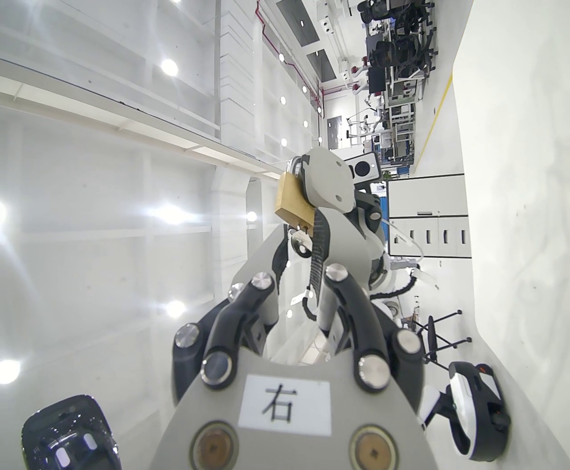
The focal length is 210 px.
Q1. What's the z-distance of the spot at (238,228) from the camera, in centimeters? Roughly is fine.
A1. ~426 centimeters

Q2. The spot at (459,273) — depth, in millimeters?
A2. ~2664 millimeters

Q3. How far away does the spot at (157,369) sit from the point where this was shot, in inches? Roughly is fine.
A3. ~115 inches

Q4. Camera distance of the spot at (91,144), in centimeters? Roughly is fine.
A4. ~239 centimeters

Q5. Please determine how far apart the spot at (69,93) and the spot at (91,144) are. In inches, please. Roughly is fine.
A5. ~29 inches

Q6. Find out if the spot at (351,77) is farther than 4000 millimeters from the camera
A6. Yes

